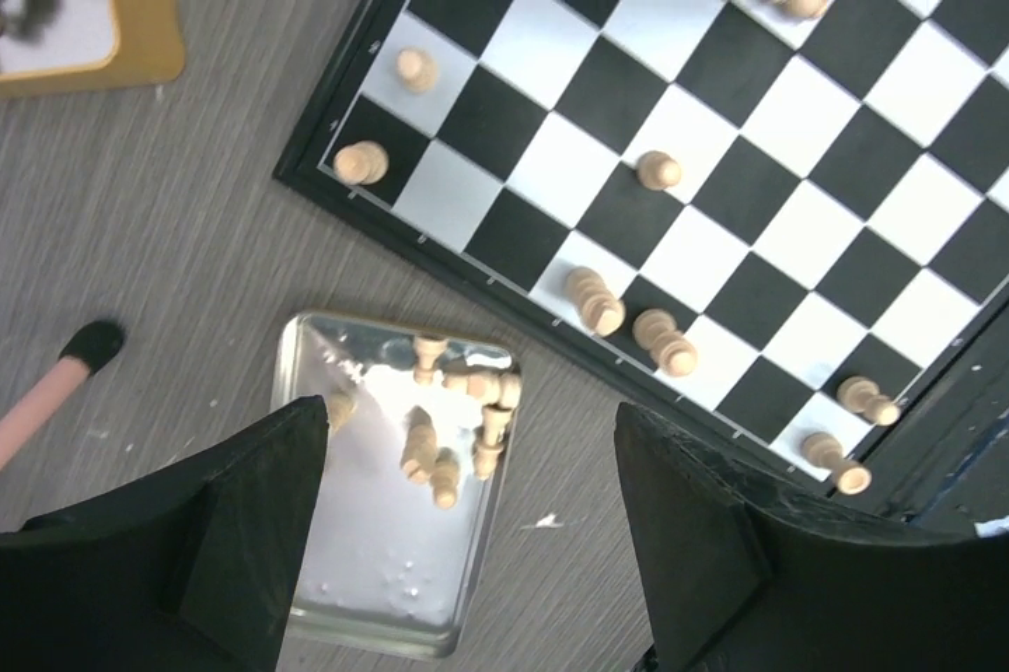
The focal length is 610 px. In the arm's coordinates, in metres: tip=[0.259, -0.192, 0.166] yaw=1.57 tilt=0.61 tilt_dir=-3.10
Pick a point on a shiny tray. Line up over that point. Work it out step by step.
Shiny tray: pixel (394, 549)
Spot straight below the gripper: (479, 304)
Error right in the image: about -0.049 m
Error up in the image: about -0.146 m
Image right, in the arm's axes = (cos(yaw), sin(yaw)) = (cos(1.57), sin(1.57)) = (0.001, 1.000)
Image up, in the arm's axes = (-sin(yaw), cos(yaw)) = (-1.000, 0.001)
Move = error right * image right + error up * image up = -0.049 * (0.001, 1.000) + (-0.146) * (-1.000, 0.001) = (0.146, -0.049) m
New position = tip + move = (0.259, -0.192) + (0.146, -0.049) = (0.405, -0.241) m
Distance to move = sqrt(0.146^2 + (-0.049)^2) = 0.154 m
Lined up before the move (within 0.02 m)? 0.154 >= 0.02, so no
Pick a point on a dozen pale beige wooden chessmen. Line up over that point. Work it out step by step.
Dozen pale beige wooden chessmen: pixel (823, 455)
Spot straight below the gripper: (479, 304)
Error right in the image: about 0.163 m
Error up in the image: about -0.071 m
Image right, in the arm's axes = (cos(yaw), sin(yaw)) = (cos(1.57), sin(1.57)) = (0.001, 1.000)
Image up, in the arm's axes = (-sin(yaw), cos(yaw)) = (-1.000, 0.001)
Move = error right * image right + error up * image up = 0.163 * (0.001, 1.000) + (-0.071) * (-1.000, 0.001) = (0.071, 0.163) m
New position = tip + move = (0.259, -0.192) + (0.071, 0.163) = (0.330, -0.029) m
Distance to move = sqrt(0.071^2 + 0.163^2) = 0.178 m
Lined up before the move (within 0.02 m)? 0.178 >= 0.02, so no
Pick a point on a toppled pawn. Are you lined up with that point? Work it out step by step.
Toppled pawn: pixel (362, 160)
Spot straight below the gripper: (479, 304)
Error right in the image: about -0.043 m
Error up in the image: about 0.062 m
Image right, in the arm's axes = (cos(yaw), sin(yaw)) = (cos(1.57), sin(1.57)) = (0.001, 1.000)
Image up, in the arm's axes = (-sin(yaw), cos(yaw)) = (-1.000, 0.001)
Move = error right * image right + error up * image up = -0.043 * (0.001, 1.000) + 0.062 * (-1.000, 0.001) = (-0.062, -0.043) m
New position = tip + move = (0.259, -0.192) + (-0.062, -0.043) = (0.197, -0.235) m
Distance to move = sqrt((-0.062)^2 + (-0.043)^2) = 0.075 m
Lined up (within 0.02 m)? 0.075 >= 0.02, so no
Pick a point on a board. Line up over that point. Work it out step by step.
Board: pixel (856, 223)
Spot straight below the gripper: (479, 304)
Error right in the image: about 0.165 m
Error up in the image: about 0.037 m
Image right, in the arm's axes = (cos(yaw), sin(yaw)) = (cos(1.57), sin(1.57)) = (0.001, 1.000)
Image up, in the arm's axes = (-sin(yaw), cos(yaw)) = (-1.000, 0.001)
Move = error right * image right + error up * image up = 0.165 * (0.001, 1.000) + 0.037 * (-1.000, 0.001) = (-0.037, 0.165) m
New position = tip + move = (0.259, -0.192) + (-0.037, 0.165) = (0.222, -0.027) m
Distance to move = sqrt((-0.037)^2 + 0.165^2) = 0.169 m
Lined up before the move (within 0.02 m)? 0.169 >= 0.02, so no
